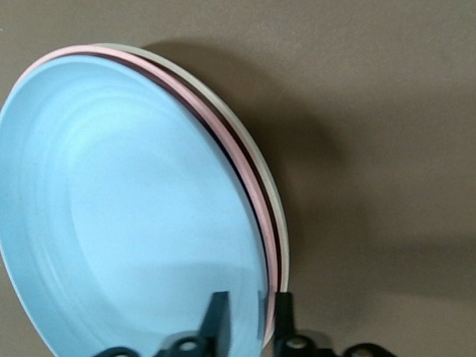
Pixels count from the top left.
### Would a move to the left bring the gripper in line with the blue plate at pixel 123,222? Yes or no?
Yes.

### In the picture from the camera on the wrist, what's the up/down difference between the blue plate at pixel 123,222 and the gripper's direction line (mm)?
That's 23 mm up, gripper frame.

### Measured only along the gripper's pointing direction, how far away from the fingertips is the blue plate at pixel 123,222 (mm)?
67 mm along the approach axis.

